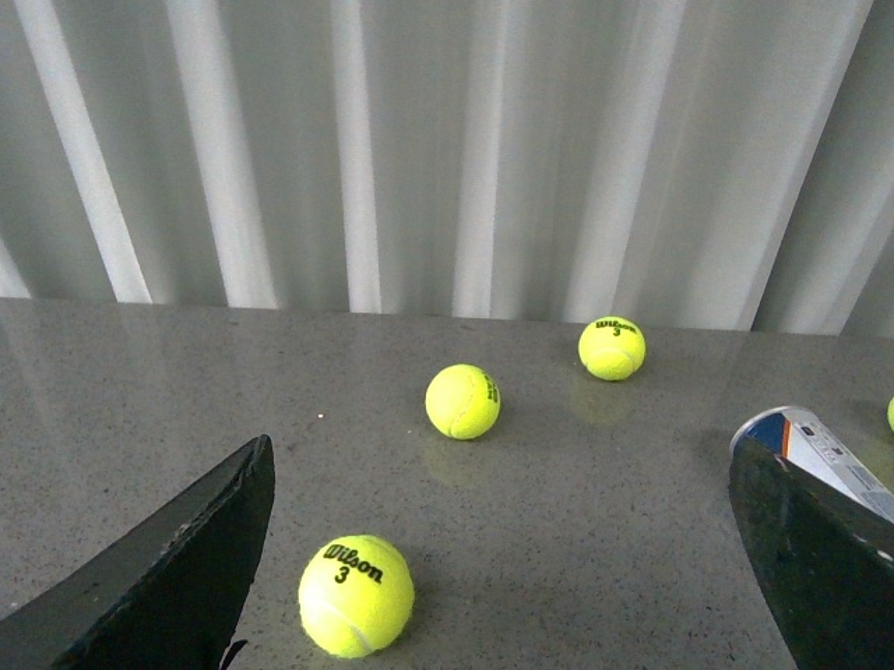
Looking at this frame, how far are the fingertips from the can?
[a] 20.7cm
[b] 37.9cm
[b] 37.9cm
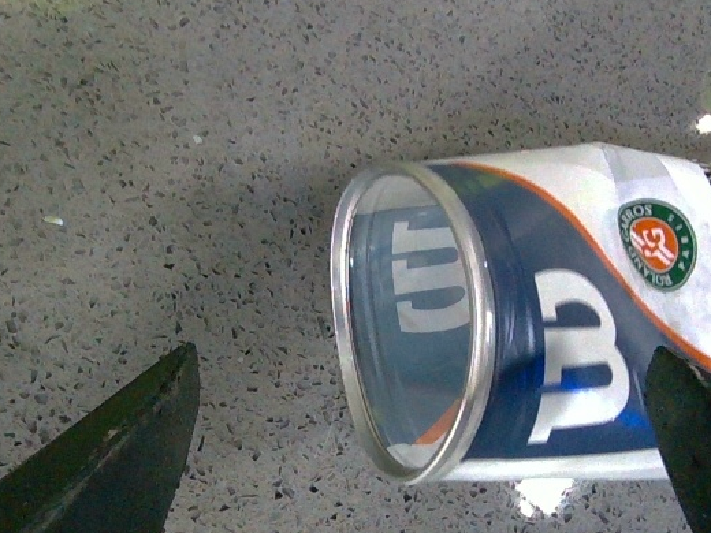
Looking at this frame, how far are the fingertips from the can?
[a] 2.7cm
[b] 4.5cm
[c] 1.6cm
[a] 2.7cm
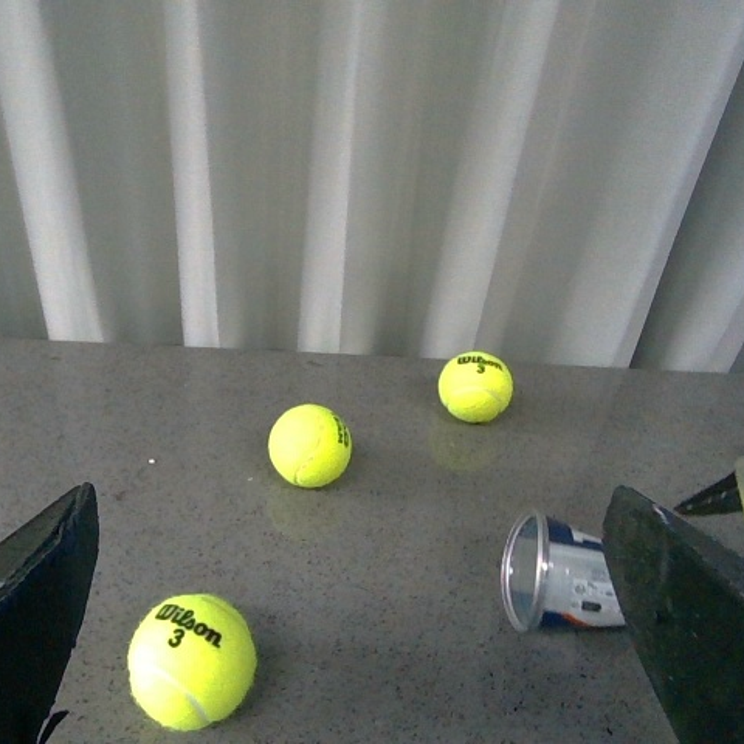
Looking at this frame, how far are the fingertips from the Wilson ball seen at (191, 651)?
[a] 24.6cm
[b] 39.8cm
[a] 24.6cm
